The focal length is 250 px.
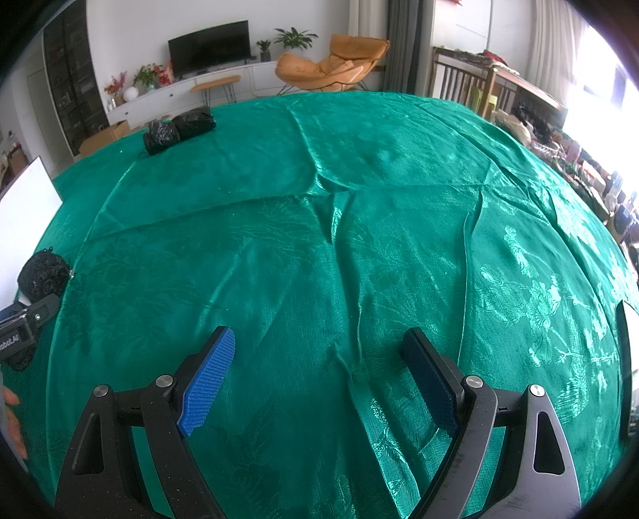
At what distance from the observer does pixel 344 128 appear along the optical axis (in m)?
0.27

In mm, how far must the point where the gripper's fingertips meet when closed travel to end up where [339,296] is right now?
23

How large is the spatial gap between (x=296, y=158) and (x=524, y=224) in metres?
0.23

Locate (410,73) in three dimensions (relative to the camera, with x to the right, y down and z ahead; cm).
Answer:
(87.9, -180.1, 167.1)

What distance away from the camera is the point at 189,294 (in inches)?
5.20

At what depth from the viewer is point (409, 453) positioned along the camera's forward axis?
0.08 metres

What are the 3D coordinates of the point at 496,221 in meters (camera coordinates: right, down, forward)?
(0.156, -0.038, 0.170)

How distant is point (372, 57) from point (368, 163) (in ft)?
6.40

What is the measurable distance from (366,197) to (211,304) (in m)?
0.13

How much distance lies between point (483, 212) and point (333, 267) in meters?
0.15

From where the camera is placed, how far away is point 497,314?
0.12 m

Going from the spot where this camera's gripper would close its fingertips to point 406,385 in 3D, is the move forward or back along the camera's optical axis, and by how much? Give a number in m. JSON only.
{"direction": "back", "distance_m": 0.029}

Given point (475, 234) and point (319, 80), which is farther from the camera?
point (319, 80)

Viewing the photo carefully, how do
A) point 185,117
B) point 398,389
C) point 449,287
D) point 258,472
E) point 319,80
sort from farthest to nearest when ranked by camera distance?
point 319,80 > point 185,117 > point 449,287 > point 398,389 > point 258,472

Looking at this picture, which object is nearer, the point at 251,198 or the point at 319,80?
the point at 251,198

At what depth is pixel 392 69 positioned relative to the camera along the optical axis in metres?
1.77

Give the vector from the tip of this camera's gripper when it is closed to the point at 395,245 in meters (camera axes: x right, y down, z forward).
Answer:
(0.050, -0.049, 0.023)

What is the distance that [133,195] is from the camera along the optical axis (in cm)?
20.1

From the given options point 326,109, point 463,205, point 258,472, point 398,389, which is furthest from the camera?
point 326,109

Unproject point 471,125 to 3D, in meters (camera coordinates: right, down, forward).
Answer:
(0.281, -0.254, 0.329)

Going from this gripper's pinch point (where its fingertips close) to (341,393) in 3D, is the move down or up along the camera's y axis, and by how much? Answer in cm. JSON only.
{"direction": "down", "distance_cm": 2.1}

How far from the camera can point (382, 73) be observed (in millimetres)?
1919

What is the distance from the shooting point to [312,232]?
0.16 metres

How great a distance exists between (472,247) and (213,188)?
0.21 meters

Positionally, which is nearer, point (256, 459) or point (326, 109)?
point (256, 459)

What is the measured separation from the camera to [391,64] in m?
1.74

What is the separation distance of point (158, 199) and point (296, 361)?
19.5 centimetres
